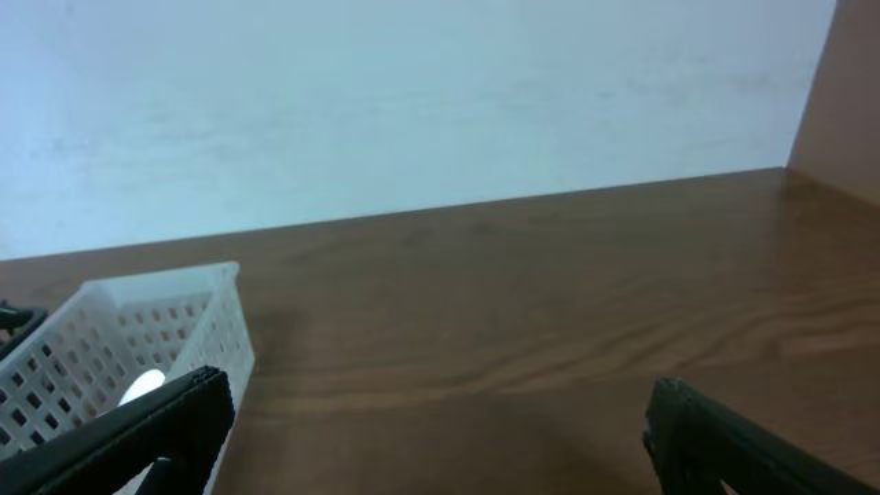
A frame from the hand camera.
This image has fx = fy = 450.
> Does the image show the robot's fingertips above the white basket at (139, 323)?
No.
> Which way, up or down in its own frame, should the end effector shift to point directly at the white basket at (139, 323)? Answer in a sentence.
The gripper should go down.
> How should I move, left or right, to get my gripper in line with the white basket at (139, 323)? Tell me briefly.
Left, that's it.
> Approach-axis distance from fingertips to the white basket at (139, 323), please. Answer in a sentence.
It's 21.7 cm.
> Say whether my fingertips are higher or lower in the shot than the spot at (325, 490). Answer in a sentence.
The fingertips are higher in the shot.
